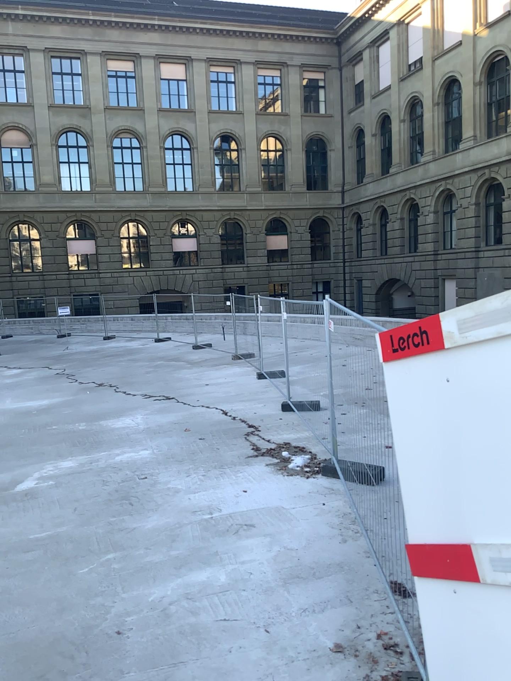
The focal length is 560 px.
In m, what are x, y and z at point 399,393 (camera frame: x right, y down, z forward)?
(0.69, 0.29, 2.68)

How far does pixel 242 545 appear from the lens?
4742mm

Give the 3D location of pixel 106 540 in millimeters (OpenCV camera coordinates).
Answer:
(-1283, 1796, 4883)

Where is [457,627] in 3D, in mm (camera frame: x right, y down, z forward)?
(852, 1236, 2359)

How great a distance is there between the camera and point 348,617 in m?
3.80

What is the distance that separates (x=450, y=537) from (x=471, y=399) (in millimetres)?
620

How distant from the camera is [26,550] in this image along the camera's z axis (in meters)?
4.73

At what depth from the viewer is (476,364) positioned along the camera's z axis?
2182mm

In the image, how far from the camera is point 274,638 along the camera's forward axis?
11.9ft

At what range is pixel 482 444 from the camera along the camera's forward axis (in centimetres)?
217

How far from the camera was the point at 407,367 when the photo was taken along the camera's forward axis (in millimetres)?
2588

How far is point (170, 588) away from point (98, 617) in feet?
1.79

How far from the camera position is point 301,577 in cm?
427

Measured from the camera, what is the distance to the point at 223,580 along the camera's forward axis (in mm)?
4258
